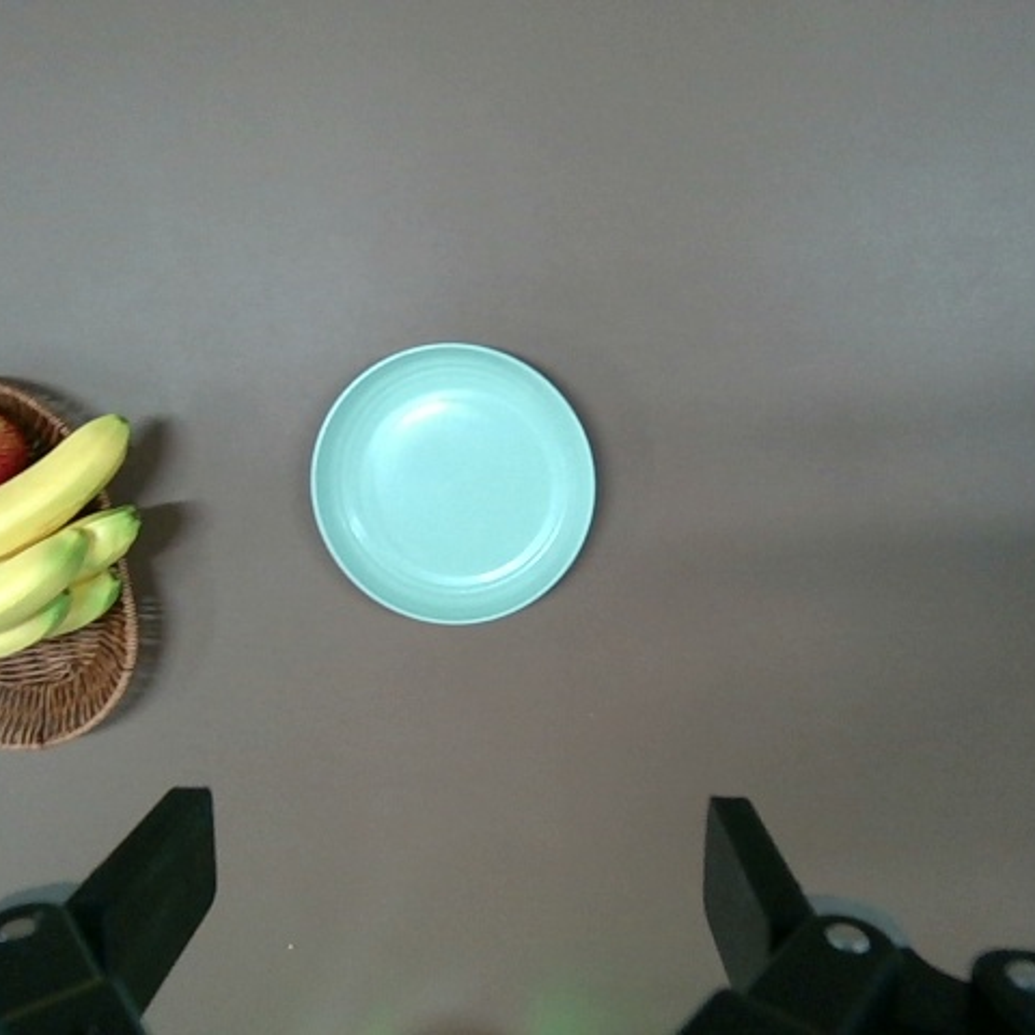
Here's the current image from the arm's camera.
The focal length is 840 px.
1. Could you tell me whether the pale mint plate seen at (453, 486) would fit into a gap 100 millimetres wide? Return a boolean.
False
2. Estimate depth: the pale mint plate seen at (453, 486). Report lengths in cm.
Roughly 60.5 centimetres from the viewpoint.
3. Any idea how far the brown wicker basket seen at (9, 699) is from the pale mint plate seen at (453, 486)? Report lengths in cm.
It comes to 38.6 centimetres.
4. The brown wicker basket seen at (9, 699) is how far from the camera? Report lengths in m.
It's about 0.643 metres away.
